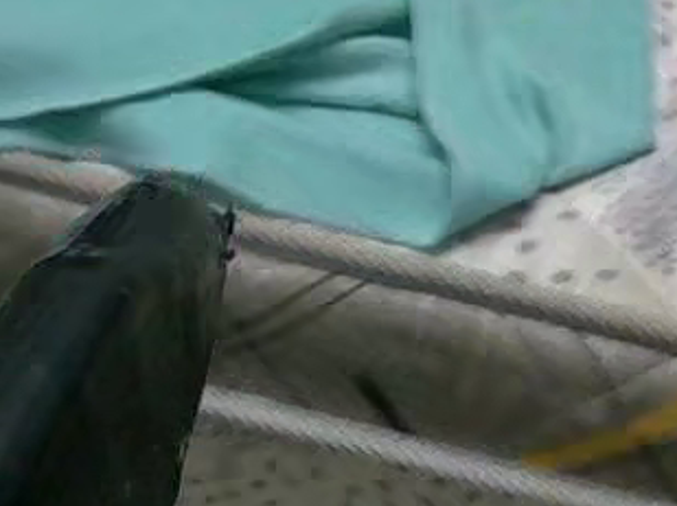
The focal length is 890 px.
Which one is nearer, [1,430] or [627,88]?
[1,430]

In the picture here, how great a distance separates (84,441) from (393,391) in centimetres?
25.8

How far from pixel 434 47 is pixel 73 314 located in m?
0.32

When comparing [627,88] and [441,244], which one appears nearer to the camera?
[441,244]

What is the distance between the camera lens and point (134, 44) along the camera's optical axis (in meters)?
0.35

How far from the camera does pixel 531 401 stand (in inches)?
12.12

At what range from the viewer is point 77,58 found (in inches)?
13.18

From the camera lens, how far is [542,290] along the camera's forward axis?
0.995 ft

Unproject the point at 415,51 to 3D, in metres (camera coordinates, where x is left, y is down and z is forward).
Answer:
(-0.032, -0.083, 0.367)

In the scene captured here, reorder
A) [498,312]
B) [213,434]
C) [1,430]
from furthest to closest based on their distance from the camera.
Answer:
[213,434] > [498,312] > [1,430]

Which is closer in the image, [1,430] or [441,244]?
[1,430]

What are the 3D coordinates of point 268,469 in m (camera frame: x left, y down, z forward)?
(0.027, 0.086, 0.373)

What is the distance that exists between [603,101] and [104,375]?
1.124 feet

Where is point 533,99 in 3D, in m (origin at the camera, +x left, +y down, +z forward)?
(-0.082, -0.064, 0.367)

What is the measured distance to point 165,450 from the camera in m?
0.09

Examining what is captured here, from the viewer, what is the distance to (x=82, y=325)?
6.9 cm

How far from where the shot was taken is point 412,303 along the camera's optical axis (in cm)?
30.6

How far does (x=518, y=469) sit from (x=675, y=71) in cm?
20.6

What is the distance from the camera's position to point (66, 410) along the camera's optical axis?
0.06 meters

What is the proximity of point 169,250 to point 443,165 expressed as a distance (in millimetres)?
257

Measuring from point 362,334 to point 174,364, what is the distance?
0.23m

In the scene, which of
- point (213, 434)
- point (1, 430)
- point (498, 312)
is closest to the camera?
point (1, 430)

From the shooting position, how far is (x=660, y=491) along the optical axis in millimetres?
314
